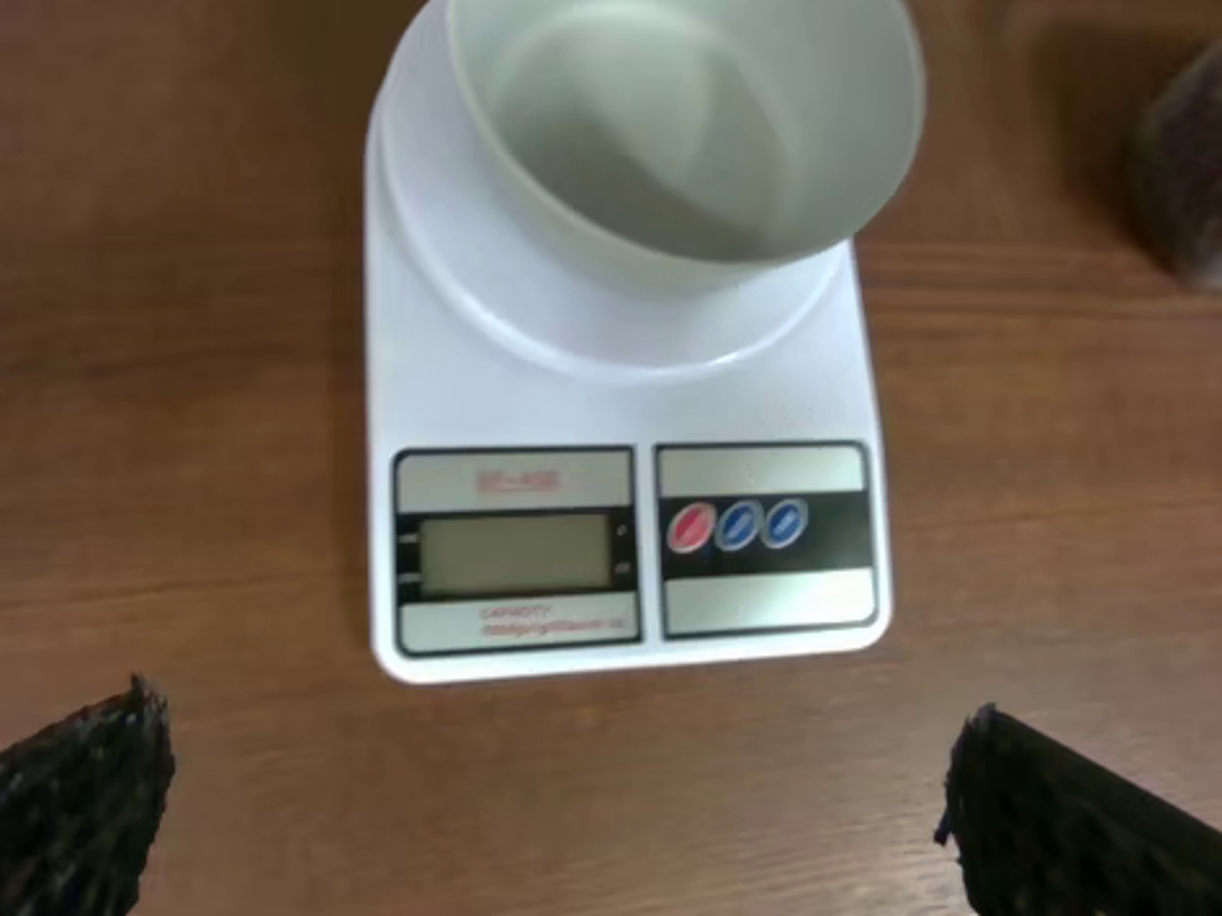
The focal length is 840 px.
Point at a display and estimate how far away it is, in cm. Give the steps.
Pixel: (484, 554)
Edges: (423, 558), (608, 553)
Size in the image = sqrt((608 - 423)**2 + (558 - 553)**2) = 185 px
Actual size ~ 5.1 cm
Depth = focal length * actual size / size in the image = 840 * 5.1 / 185 = 23.2 cm
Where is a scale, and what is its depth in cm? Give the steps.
Pixel: (629, 500)
Edges: (369, 343), (862, 318)
Size in the image = sqrt((862 - 369)**2 + (343 - 318)**2) = 494 px
Actual size ~ 15.3 cm
Depth = focal length * actual size / size in the image = 840 * 15.3 / 494 = 26.0 cm
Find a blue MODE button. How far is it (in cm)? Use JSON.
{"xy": [788, 518], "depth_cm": 24.9}
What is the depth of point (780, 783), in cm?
25.0
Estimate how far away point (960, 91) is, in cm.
33.0
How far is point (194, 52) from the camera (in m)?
0.268
